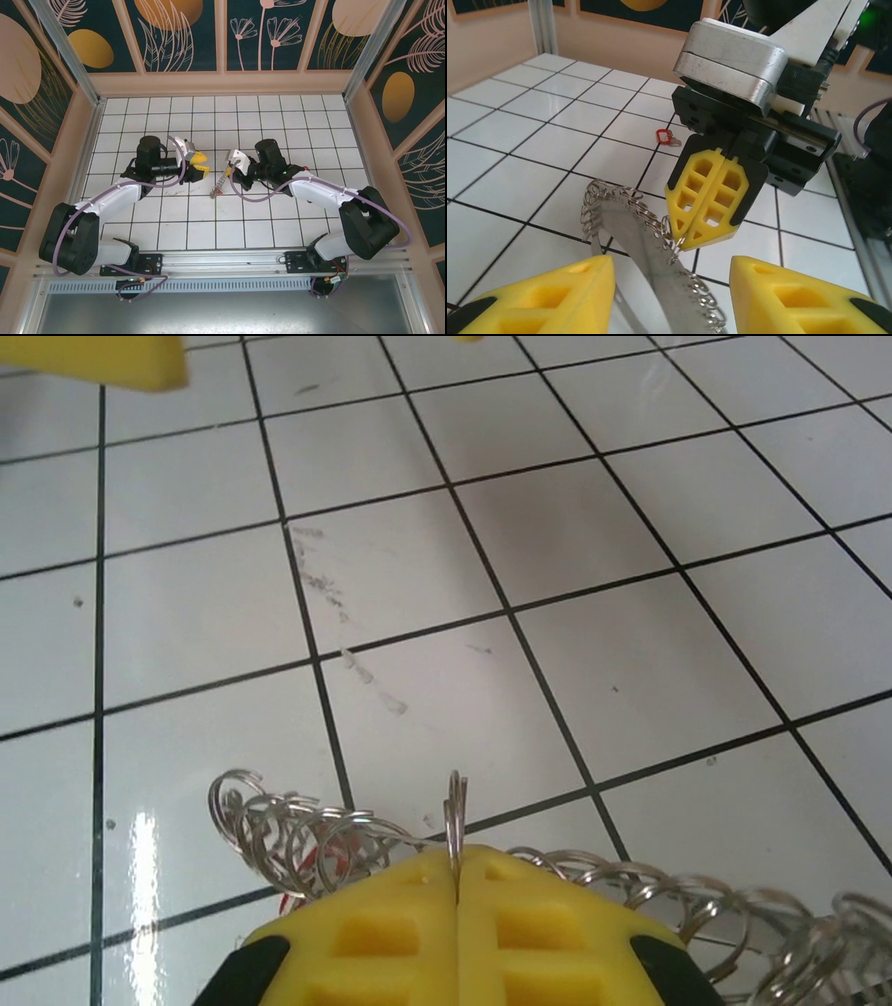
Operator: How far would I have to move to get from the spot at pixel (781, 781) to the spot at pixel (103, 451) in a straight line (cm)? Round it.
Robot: 42 cm
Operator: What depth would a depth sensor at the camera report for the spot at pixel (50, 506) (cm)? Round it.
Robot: 32 cm
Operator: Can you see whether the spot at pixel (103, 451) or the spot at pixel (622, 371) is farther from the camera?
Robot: The spot at pixel (622, 371)
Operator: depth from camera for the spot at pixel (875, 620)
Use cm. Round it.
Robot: 28 cm
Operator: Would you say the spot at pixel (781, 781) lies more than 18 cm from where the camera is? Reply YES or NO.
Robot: YES
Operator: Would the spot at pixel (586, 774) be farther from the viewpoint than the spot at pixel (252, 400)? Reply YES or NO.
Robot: NO
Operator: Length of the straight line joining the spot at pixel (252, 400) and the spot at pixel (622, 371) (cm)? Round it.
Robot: 26 cm
